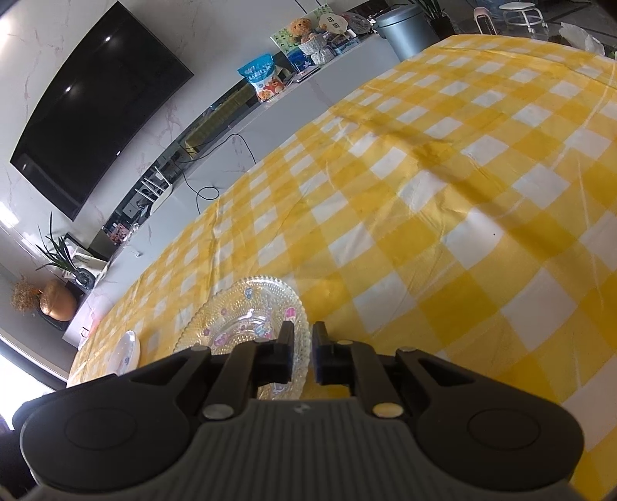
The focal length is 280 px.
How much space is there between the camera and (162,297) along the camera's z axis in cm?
35.8

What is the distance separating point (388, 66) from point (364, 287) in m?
1.494

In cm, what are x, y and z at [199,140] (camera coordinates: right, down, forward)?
(-59.8, -68.3, 148.9)

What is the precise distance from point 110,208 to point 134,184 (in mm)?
252

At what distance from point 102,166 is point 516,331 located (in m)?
1.813

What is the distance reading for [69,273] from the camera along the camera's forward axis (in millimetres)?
1556

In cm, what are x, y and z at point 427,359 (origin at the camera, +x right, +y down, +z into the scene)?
(3.8, 3.1, 8.0)

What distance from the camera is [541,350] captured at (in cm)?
8.6

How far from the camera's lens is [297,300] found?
167 mm

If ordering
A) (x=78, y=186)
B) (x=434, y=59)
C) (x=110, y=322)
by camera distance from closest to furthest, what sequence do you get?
(x=434, y=59)
(x=110, y=322)
(x=78, y=186)

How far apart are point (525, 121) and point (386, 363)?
0.213 metres

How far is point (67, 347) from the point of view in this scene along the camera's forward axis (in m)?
1.826

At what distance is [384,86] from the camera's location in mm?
339

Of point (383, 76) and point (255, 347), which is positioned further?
point (383, 76)

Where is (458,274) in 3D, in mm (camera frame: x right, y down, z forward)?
(80, 8, 135)

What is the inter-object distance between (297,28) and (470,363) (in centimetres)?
161.2

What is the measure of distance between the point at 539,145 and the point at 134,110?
164.1 cm

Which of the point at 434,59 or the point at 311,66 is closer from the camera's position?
the point at 434,59

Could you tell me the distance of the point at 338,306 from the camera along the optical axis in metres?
0.172

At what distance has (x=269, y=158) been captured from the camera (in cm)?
41.2

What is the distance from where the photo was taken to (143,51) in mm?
998

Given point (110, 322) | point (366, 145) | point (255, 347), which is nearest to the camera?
point (255, 347)

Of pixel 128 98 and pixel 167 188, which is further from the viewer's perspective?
pixel 167 188
